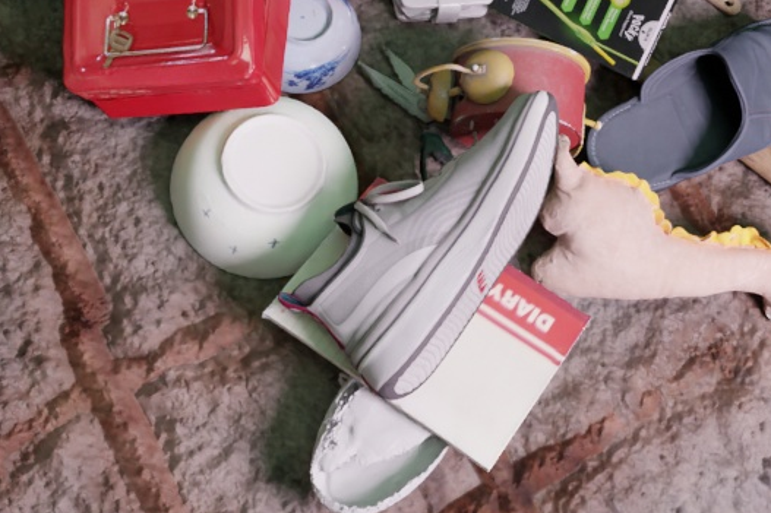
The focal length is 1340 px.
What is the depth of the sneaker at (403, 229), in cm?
102.3
